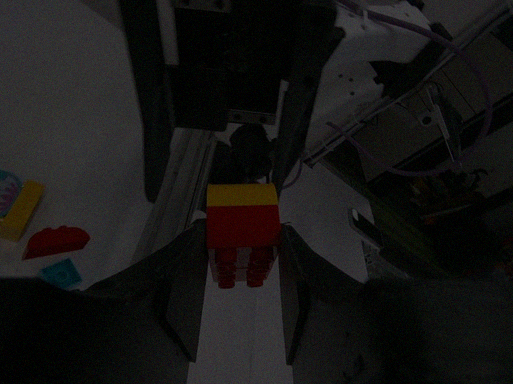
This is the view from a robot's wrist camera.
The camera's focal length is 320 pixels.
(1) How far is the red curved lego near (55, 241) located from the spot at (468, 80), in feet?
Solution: 12.7
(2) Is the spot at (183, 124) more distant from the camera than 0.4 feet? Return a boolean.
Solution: true
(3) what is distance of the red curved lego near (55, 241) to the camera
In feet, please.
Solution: 1.1
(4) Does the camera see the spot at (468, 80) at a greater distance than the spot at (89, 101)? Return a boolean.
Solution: true
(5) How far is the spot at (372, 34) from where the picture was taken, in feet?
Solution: 1.1
